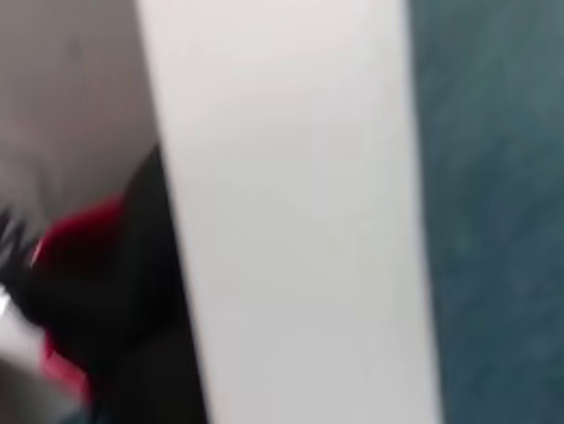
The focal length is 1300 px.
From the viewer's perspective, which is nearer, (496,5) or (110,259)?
(496,5)

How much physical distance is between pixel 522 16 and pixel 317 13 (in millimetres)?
44

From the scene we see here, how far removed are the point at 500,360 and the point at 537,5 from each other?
72 millimetres

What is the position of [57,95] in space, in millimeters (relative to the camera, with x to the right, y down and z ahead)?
(-142, -74, 839)

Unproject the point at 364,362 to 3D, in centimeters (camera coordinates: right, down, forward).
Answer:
(1.6, 2.9, 24.9)

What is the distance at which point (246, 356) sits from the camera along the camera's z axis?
25.9 cm

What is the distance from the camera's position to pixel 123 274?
26.24 inches

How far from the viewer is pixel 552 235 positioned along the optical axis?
0.24m

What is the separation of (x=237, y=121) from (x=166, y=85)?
2.0 centimetres

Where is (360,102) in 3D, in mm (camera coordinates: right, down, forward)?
(16, -22, 266)

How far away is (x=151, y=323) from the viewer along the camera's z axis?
65.5 cm

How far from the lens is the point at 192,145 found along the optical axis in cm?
27.9

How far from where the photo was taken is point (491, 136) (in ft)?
0.83

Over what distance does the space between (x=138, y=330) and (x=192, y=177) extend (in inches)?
15.31

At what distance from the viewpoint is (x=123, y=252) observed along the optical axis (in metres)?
0.67

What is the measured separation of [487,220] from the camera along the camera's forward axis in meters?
0.25

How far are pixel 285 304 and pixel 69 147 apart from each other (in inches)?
25.90

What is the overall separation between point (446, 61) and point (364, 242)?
0.133 feet

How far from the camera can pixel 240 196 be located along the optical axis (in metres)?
0.27
